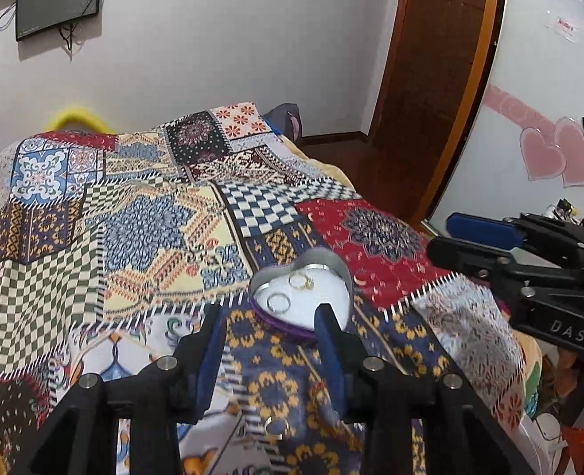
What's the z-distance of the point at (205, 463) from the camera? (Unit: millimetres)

Looks like 128 millimetres.

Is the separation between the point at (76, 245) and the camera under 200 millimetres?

Nope

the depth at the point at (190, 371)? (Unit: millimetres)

Estimated at 73 millimetres.

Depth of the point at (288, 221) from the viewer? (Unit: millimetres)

It's roughly 349 millimetres from the lens.

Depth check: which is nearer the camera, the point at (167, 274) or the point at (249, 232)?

The point at (167, 274) is closer to the camera.

